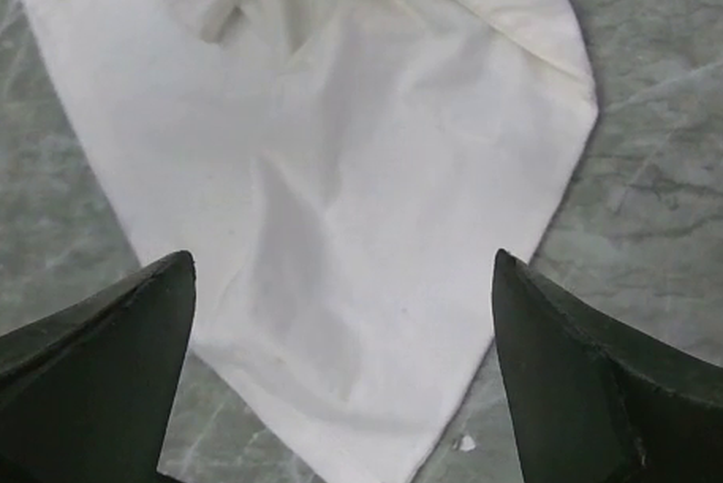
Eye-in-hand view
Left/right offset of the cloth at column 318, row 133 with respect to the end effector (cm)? 1.7 cm to the left
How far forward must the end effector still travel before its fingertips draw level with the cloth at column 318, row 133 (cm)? Approx. 13.6 cm
